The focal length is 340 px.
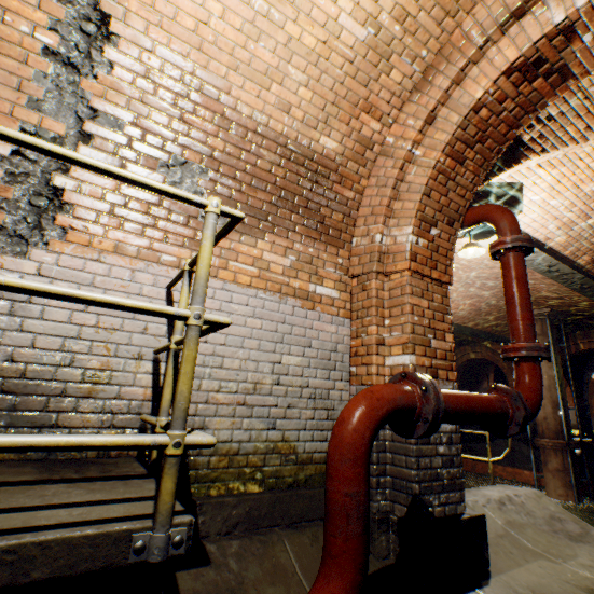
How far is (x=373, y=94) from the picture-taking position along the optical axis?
133 inches

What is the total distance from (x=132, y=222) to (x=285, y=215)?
4.49ft

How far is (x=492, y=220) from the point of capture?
3402mm

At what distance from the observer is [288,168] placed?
336 centimetres

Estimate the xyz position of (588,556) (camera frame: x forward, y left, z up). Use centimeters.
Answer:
(326, -280, -250)

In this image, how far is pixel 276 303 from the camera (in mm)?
3224

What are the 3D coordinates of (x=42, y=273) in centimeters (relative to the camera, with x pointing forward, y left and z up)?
(233, 167, 16)

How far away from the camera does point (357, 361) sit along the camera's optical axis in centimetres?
339

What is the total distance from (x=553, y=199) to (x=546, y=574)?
5189 millimetres

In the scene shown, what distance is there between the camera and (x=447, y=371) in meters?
3.29

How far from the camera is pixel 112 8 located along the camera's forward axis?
2.47m

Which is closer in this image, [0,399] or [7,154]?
[0,399]

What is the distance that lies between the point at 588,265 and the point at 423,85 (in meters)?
6.81

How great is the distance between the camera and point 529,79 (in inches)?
113

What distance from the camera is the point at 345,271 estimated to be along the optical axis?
373 centimetres

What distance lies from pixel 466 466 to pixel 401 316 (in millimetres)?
15482

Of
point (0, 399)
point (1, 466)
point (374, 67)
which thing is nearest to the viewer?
point (1, 466)

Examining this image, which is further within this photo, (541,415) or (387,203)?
(541,415)

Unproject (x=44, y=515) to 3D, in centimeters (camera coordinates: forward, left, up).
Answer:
(121, 85, -74)

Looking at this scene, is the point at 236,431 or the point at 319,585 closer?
the point at 319,585

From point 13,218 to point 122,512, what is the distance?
2.04m

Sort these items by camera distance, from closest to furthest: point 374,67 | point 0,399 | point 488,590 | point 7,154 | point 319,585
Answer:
point 319,585 < point 0,399 < point 7,154 < point 488,590 < point 374,67

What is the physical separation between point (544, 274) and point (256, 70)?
7.74 metres
